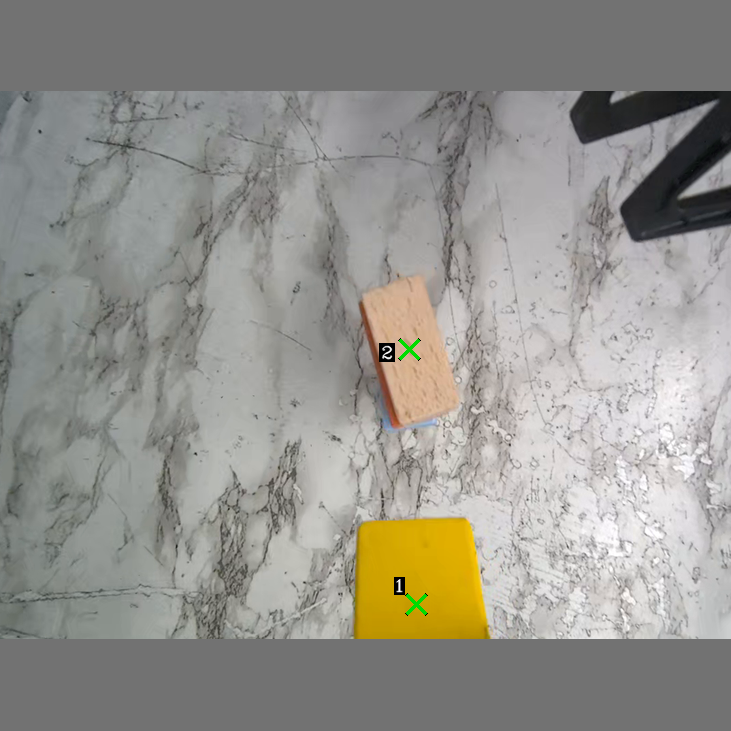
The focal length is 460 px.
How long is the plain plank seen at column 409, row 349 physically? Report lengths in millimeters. about 61 mm
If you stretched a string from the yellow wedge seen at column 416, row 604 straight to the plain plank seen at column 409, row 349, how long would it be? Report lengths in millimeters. about 123 mm
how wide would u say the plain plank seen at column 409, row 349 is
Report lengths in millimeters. about 31 mm
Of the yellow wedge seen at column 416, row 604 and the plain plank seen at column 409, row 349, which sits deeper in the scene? the plain plank
